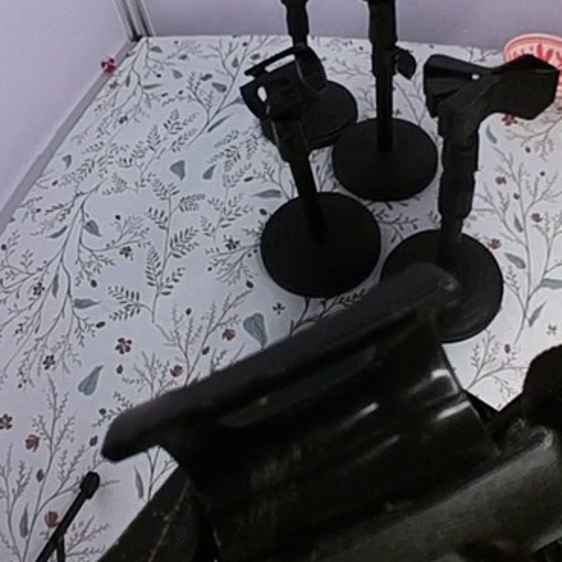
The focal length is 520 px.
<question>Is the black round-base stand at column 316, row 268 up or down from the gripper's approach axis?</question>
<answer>Shift down.</answer>
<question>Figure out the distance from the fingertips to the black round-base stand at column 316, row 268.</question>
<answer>That's about 36.7 centimetres.</answer>
